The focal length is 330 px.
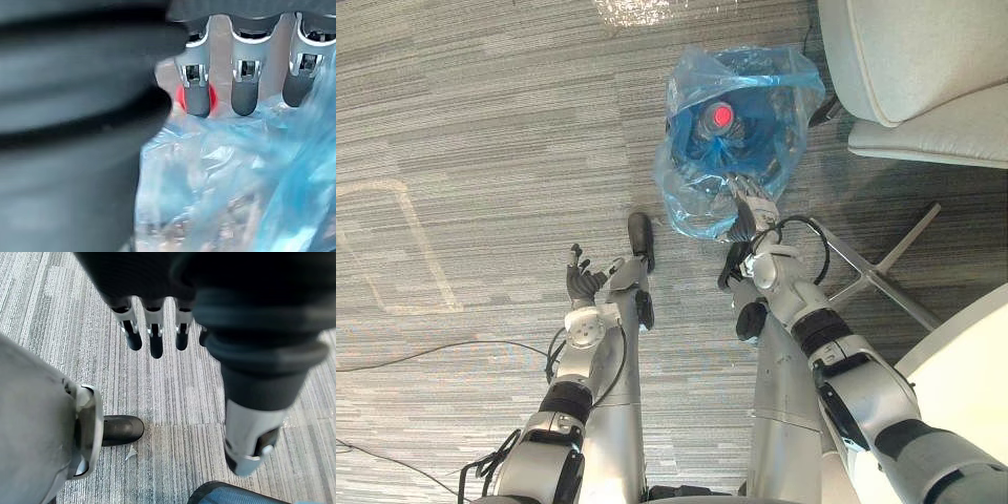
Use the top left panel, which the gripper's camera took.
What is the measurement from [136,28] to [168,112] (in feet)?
0.06

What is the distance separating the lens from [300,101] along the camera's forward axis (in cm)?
15.2

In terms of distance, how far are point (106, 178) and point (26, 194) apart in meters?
0.01

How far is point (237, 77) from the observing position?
0.14 m

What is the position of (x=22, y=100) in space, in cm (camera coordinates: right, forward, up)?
(-1.9, 4.9, 0.3)

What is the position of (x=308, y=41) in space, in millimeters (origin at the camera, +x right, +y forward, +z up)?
(49, 109, 30)

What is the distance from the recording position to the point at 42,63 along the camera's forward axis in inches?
1.84

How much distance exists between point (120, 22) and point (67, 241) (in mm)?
39

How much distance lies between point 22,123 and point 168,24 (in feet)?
0.09

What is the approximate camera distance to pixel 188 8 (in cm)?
7.0

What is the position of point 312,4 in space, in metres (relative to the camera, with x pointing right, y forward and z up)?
(0.033, 0.072, 0.028)

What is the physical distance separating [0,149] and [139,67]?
23 mm

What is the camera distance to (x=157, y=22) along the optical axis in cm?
5.6

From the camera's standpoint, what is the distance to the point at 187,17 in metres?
0.07

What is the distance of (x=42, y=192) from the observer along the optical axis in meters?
0.06

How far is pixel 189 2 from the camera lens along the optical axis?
6.7 centimetres

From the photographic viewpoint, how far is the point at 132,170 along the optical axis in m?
0.06
